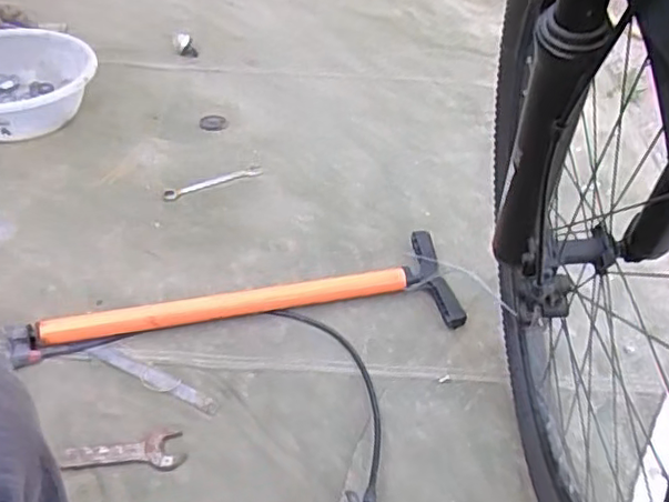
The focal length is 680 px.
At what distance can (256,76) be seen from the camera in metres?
1.530

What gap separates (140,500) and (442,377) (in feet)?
1.382

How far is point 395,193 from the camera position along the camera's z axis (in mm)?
1236

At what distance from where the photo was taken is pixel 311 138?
4.462 ft

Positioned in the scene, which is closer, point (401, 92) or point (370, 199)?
point (370, 199)

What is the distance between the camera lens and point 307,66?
1.553 m

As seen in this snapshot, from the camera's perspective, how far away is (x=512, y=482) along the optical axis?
82.2 cm

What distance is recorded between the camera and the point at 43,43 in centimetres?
146.0

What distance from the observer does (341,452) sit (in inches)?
33.43

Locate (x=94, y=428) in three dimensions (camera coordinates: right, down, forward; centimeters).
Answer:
(-30.7, 22.7, 86.7)

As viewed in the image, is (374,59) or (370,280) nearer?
(370,280)

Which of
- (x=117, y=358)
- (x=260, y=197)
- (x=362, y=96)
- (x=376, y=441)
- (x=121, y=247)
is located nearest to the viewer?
(x=376, y=441)

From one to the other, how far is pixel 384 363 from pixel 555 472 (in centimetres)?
28.1

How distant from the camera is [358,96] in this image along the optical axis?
1.463 meters

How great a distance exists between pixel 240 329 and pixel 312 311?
0.110 meters

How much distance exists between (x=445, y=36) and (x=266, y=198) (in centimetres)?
72.8

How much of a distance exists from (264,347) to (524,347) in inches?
14.24

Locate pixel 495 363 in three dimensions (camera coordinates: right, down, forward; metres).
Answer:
(0.226, 0.158, 0.953)

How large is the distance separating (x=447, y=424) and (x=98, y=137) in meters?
0.907

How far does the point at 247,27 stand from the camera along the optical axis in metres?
1.695

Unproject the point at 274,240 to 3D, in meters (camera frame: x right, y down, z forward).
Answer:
(-0.100, -0.018, 1.128)

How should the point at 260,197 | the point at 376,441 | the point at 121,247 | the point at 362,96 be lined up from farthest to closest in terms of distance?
the point at 362,96 → the point at 260,197 → the point at 121,247 → the point at 376,441

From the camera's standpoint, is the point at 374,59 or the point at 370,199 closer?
the point at 370,199
